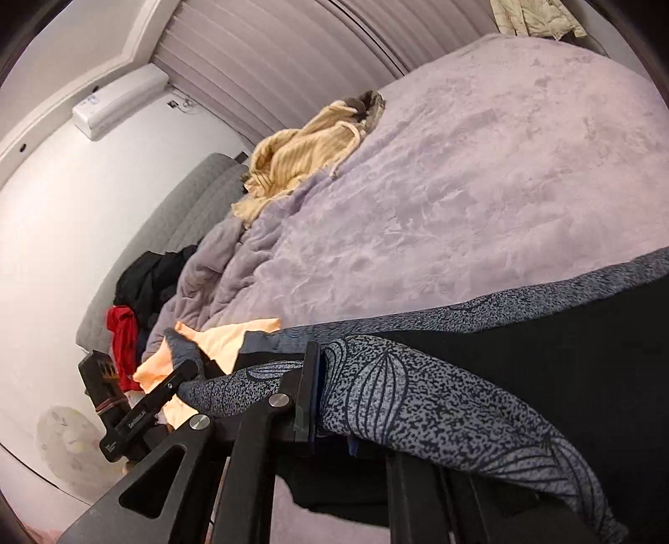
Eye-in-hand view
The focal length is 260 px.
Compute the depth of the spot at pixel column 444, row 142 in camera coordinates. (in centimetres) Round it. Close to 36 cm.
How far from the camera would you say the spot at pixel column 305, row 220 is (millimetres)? Looks like 582 mm.
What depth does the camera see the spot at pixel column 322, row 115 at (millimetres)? 785 mm from the camera.
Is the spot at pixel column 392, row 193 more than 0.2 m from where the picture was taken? Yes
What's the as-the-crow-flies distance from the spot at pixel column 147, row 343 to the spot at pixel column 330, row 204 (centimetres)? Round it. Around 76 cm, point to point.
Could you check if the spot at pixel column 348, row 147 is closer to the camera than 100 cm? Yes
